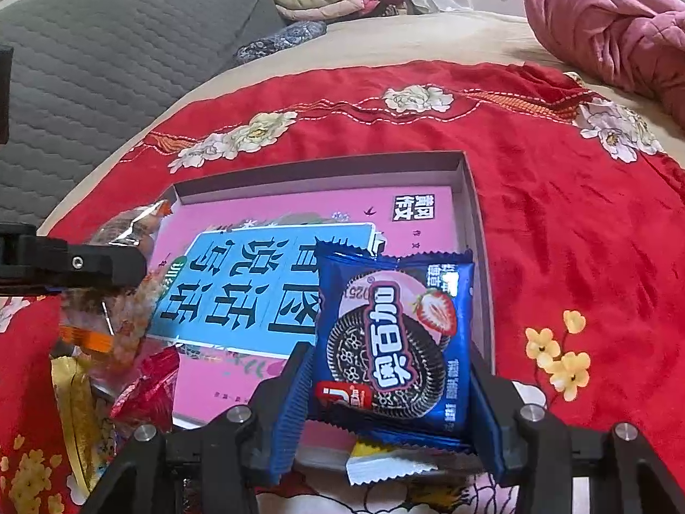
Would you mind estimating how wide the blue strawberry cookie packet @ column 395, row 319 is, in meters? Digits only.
0.05
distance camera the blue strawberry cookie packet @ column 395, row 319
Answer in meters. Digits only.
0.11
